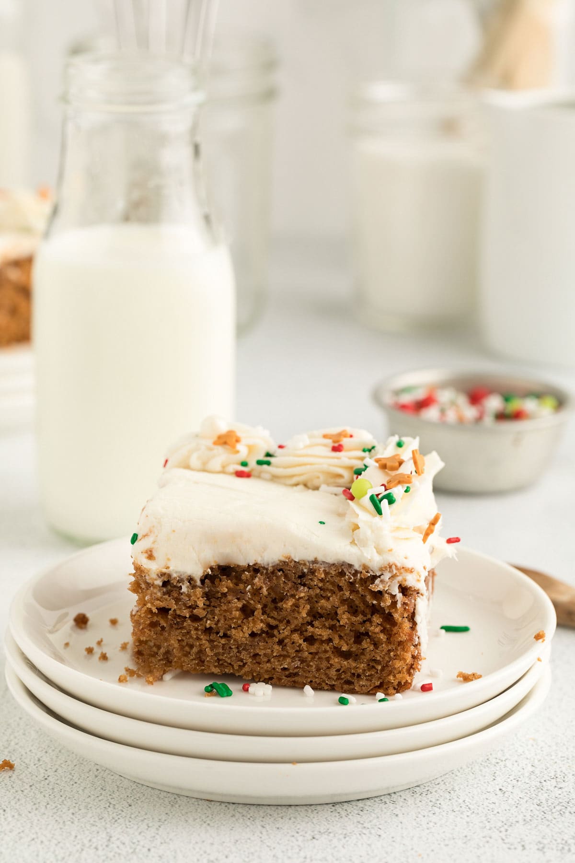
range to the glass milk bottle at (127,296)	23.5 in
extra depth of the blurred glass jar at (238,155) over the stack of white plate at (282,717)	16.6 in
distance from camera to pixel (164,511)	19.3 in
